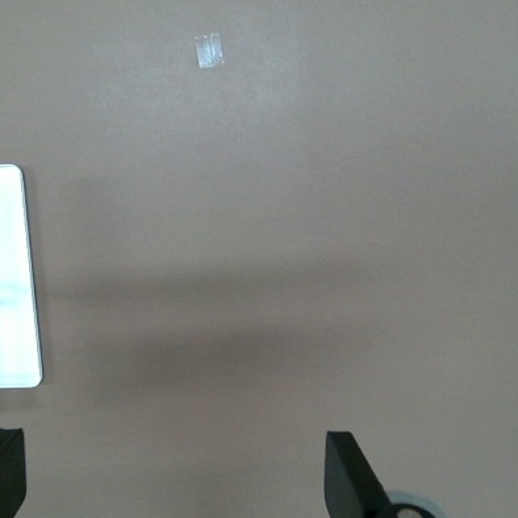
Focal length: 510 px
| the small white square distance along gripper axis | 35.6 centimetres |
| the small white square in-plane end effector correction | right by 1.0 centimetres / up by 22.8 centimetres |
